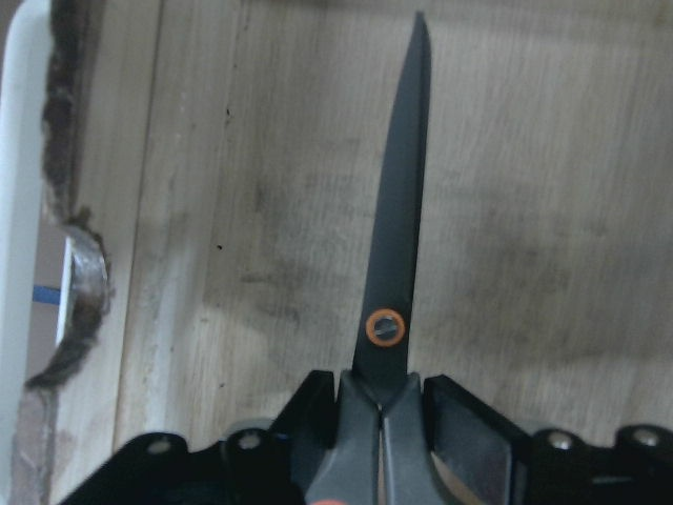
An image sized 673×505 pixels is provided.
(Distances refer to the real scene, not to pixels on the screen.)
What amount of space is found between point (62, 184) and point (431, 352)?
119 millimetres

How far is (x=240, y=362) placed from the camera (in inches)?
6.71

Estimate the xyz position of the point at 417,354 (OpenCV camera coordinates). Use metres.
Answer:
(0.026, 0.035, 0.165)

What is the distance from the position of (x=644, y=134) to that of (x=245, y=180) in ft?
0.44

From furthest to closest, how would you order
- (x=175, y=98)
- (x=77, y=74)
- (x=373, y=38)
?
1. (x=373, y=38)
2. (x=175, y=98)
3. (x=77, y=74)

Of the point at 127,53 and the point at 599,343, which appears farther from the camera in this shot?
the point at 599,343

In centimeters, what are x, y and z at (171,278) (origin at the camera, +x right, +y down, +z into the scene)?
(-5.3, 0.8, 15.4)

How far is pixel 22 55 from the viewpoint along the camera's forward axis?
0.442ft

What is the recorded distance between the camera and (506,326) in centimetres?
16.3

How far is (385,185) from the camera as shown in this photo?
135 mm

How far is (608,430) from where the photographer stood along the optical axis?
16.4 centimetres

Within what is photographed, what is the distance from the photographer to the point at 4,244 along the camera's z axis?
14.3 cm

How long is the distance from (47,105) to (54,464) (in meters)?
0.09

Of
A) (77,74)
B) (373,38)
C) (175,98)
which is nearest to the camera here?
(77,74)

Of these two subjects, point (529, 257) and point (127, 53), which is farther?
point (529, 257)

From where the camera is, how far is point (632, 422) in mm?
163

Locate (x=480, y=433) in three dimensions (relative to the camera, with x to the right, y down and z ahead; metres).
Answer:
(0.031, 0.041, 0.110)

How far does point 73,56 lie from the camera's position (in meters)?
0.11

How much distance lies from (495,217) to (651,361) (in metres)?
0.07

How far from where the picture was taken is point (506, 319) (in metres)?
0.16

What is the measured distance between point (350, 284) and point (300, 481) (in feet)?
0.24

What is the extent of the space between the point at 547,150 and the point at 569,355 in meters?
0.07
